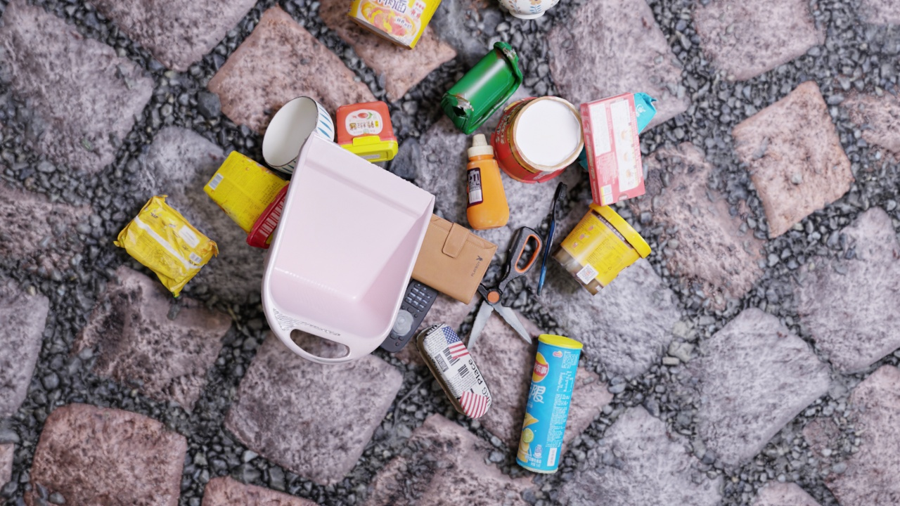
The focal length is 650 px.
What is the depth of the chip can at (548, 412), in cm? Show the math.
Edge pixels: (562, 336), (537, 472)
True size across the view: about 22.4 cm
Apparent size = sqrt((562 - 537)^2 + (472 - 336)^2) = 138 px
Distance = focal length * true size / apparent size = 650 * 22.4 / 138 = 105.5 cm
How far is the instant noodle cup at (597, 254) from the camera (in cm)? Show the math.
Edge pixels: (626, 221), (572, 276)
True size across the view: about 12.1 cm
Apparent size = sqrt((626 - 572)^2 + (276 - 221)^2) = 77 px
Distance = focal length * true size / apparent size = 650 * 12.1 / 77 = 102.1 cm
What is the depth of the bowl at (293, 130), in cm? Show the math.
Edge pixels: (263, 158), (325, 109)
True size across the view: about 11.8 cm
Apparent size = sqrt((325 - 263)^2 + (158 - 109)^2) = 79 px
Distance = focal length * true size / apparent size = 650 * 11.8 / 79 = 97.1 cm
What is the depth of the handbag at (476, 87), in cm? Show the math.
Edge pixels: (451, 120), (517, 55)
True size across the view: about 13.9 cm
Apparent size = sqrt((517 - 451)^2 + (120 - 55)^2) = 93 px
Distance = focal length * true size / apparent size = 650 * 13.9 / 93 = 97.2 cm
